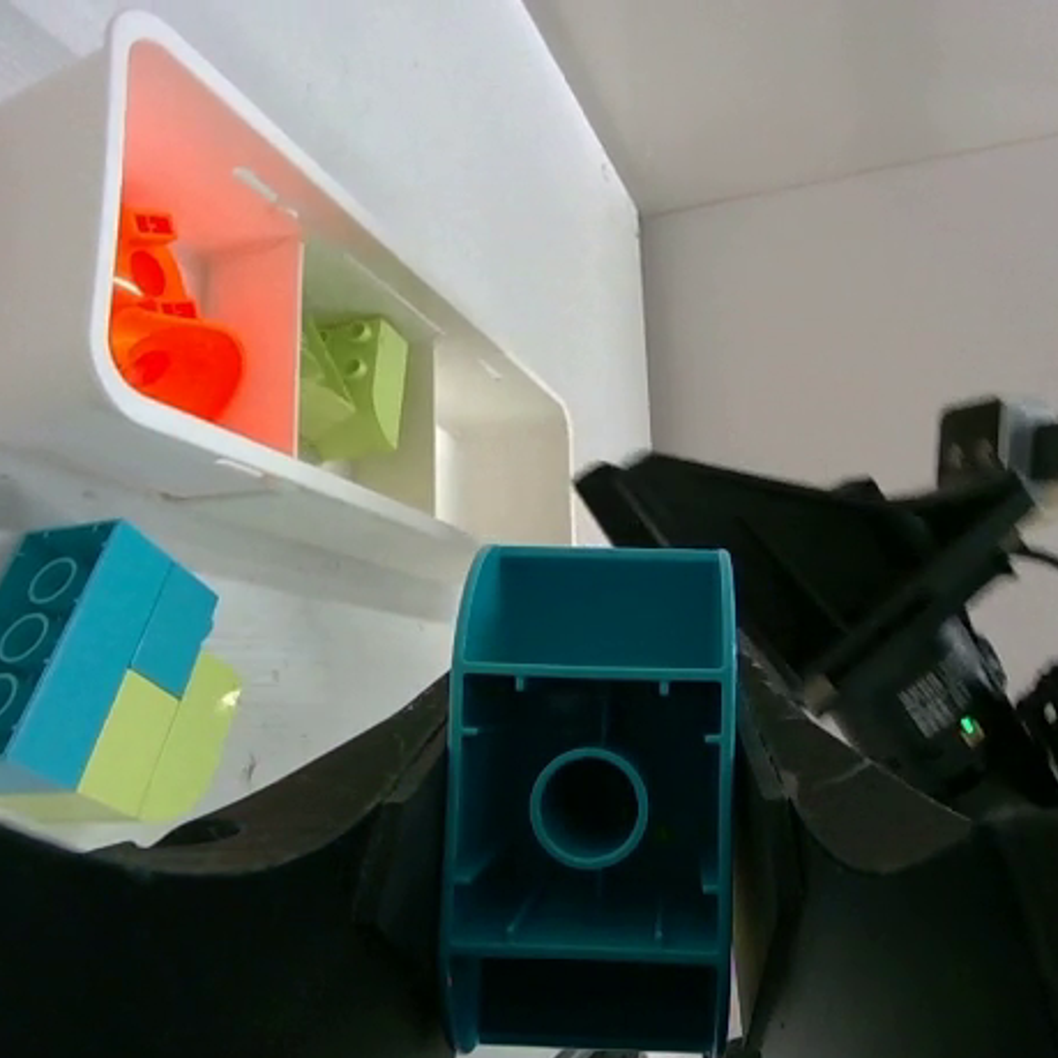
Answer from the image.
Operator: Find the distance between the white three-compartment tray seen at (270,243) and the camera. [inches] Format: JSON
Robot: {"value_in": 11.1}
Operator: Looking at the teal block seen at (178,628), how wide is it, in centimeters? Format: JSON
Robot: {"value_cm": 1.5}
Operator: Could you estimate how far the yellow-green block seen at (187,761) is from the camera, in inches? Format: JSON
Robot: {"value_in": 9.3}
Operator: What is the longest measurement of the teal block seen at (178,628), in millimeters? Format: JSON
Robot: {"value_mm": 30}
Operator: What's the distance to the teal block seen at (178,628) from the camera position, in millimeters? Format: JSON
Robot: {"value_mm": 236}
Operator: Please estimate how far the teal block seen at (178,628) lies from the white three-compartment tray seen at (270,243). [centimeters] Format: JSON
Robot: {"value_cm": 12.8}
